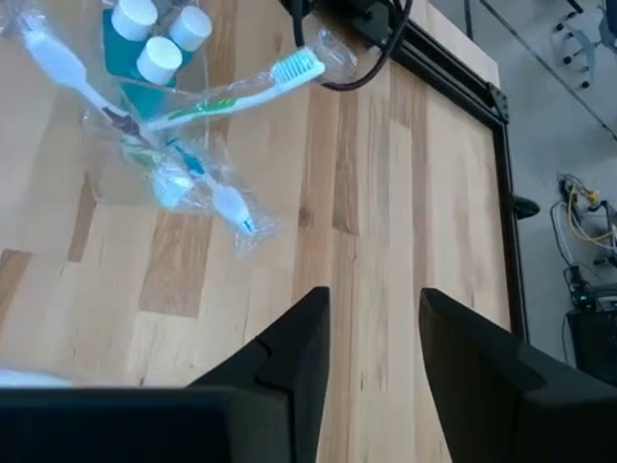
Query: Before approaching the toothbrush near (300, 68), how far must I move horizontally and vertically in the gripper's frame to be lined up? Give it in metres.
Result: 0.030 metres to the left; 0.060 metres up.
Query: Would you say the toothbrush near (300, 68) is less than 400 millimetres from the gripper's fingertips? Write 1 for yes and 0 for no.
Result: 1
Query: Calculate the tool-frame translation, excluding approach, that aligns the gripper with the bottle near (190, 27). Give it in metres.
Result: 0.107 metres to the left; 0.087 metres up.
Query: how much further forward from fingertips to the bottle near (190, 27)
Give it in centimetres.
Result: 21.0 centimetres.
